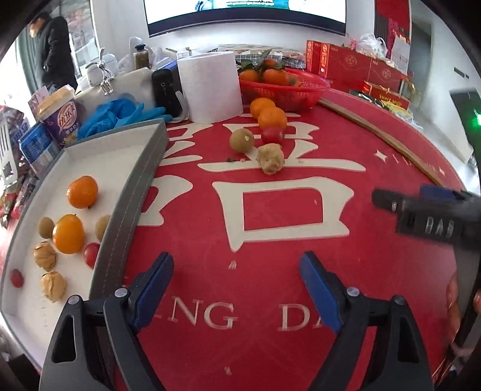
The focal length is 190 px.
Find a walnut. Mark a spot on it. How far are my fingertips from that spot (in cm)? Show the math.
Where the fingertips would meet: pixel (235, 253), depth ≈ 13.1 cm
Walnut: pixel (270, 158), depth ≈ 15.8 cm
Ahead = object depth - fingertip depth = 15.8 - 13.1 = 2.7 cm
Right of the fingertips ≈ 3.0 cm
Down from the fingertips ≈ -7.6 cm
Straight-line distance = sqrt(ahead^2 + right^2 + down^2) = sqrt(2.7^2 + 3.0^2 + (-7.6)^2) = 8.6 cm
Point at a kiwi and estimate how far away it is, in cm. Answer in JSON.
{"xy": [241, 140], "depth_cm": 17.6}
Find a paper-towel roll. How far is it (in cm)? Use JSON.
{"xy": [209, 86], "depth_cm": 20.0}
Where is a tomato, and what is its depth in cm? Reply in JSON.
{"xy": [271, 134], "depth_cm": 18.7}
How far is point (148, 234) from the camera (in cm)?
13.8
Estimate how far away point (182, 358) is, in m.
0.08
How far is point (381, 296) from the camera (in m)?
0.09
